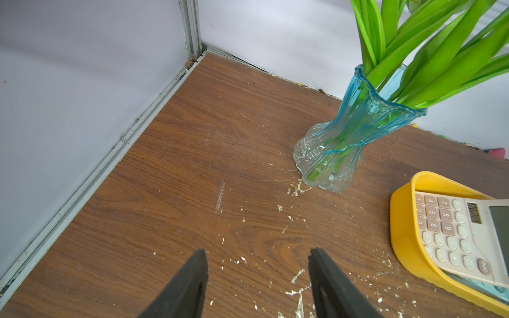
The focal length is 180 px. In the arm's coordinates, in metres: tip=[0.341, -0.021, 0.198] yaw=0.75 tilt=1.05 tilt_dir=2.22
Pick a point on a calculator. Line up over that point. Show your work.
Calculator: pixel (464, 226)
Going straight down, the gripper lands at: (233, 270)
Error right in the picture ≈ 0.348 m
Error up in the picture ≈ 0.053 m
Picture right, in the arm's axes = (cos(yaw), sin(yaw)) = (cos(0.75), sin(0.75)) = (0.732, 0.682)
Picture up, in the arm's axes = (-sin(yaw), cos(yaw)) = (-0.682, 0.732)
Move = error right × picture right + error up × picture up = 0.348 × (0.732, 0.682) + 0.053 × (-0.682, 0.732) = (0.219, 0.276) m
Goal = tip + move = (0.341, -0.021) + (0.219, 0.276) = (0.560, 0.255) m
Distance to move = √(0.219² + 0.276²) = 0.352 m
Lined up before the move (within 0.02 m)? 0.352 ≥ 0.02, so no
